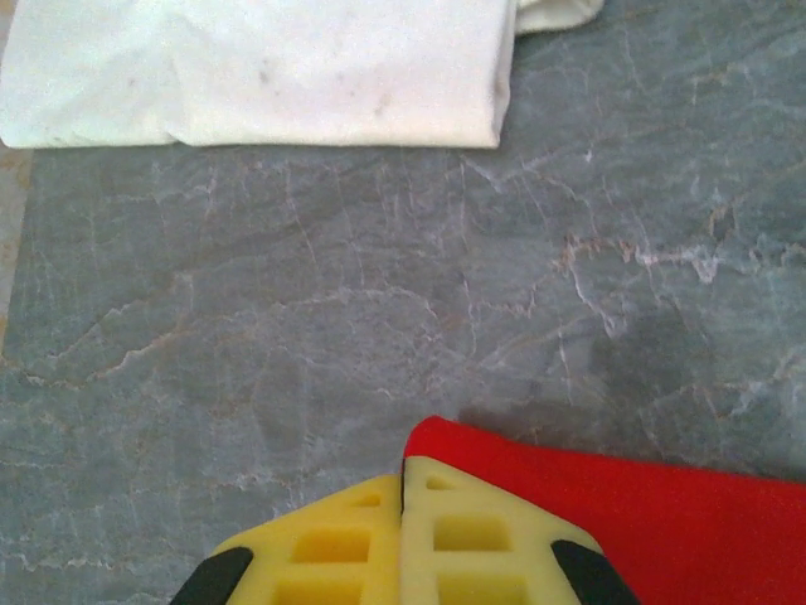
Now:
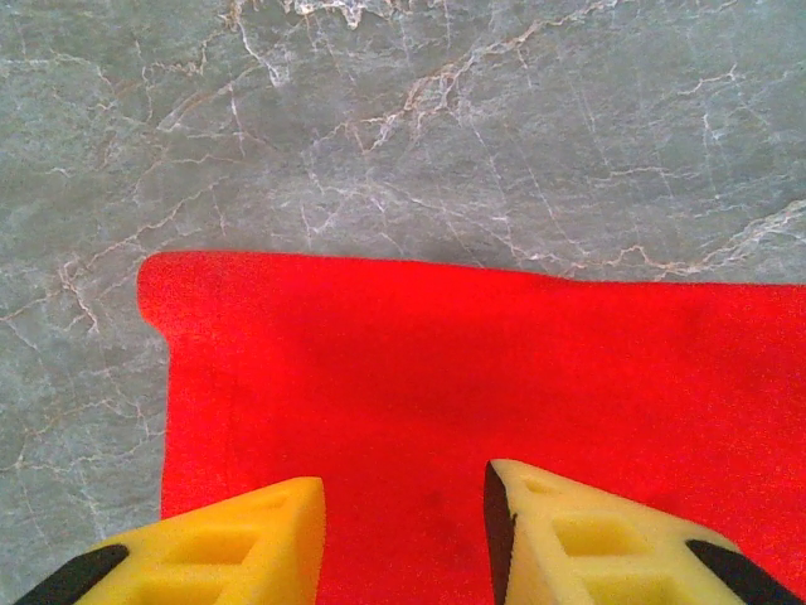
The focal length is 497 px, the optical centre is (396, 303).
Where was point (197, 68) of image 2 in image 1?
[524, 311]
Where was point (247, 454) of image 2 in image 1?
out of view
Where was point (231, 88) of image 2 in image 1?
[560, 334]
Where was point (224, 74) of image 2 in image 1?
[554, 319]
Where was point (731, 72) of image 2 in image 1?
out of view
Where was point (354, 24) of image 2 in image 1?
[708, 279]
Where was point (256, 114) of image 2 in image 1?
[587, 362]
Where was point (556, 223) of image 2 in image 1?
out of view
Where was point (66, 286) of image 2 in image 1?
hidden
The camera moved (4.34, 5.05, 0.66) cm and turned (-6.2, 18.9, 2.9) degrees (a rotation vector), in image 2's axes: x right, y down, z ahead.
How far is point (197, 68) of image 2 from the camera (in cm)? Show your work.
Match in image 1: (524, 311)
Lens distortion: small
Without the rotation = (524, 311) rotated by (6.2, -18.9, -2.9) degrees = (356, 255)
Shift in y = 255 - 68 = 187 px
Pixels from centre = 255 - 303 = -48 px
Depth = (focal length × move down - pixels from centre × move ahead) / shift = (497 × 5.05 - (-48) × 0.66) / 187 = (2509.85 - (-31.68)) / 187 = 2541.53 / 187 = 13.6 cm
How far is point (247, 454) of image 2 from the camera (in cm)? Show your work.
Match in image 1: out of view, so can't triangulate
Depth ≈ 13.5 cm
